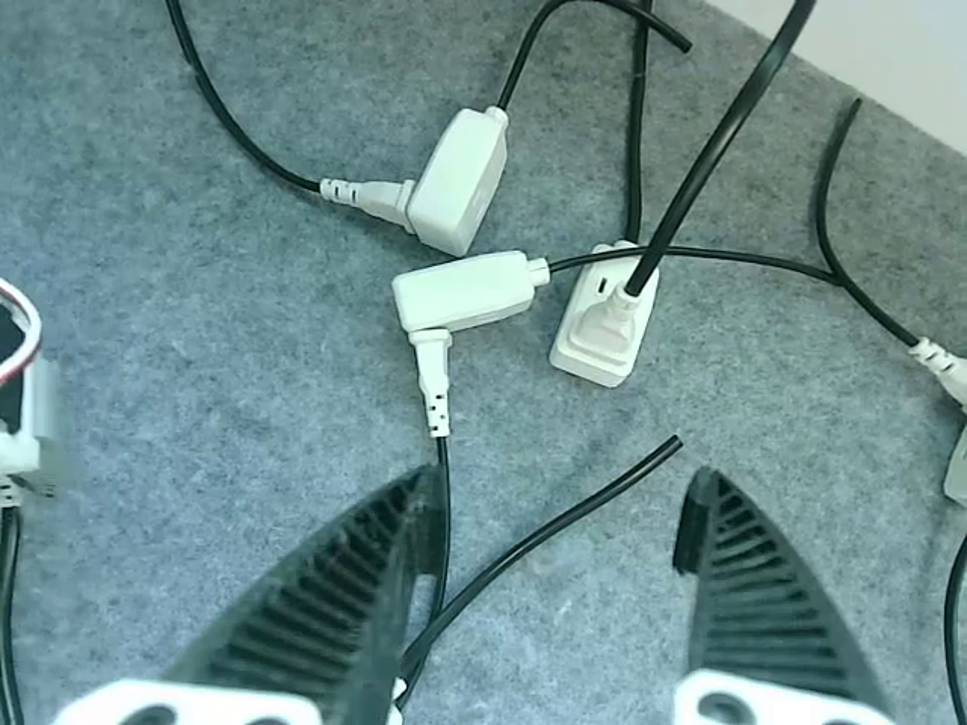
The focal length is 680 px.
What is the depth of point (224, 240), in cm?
27.1
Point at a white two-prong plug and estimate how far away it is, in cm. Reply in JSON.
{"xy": [602, 328], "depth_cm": 23.8}
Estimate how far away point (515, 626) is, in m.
0.247
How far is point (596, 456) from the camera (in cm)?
26.5
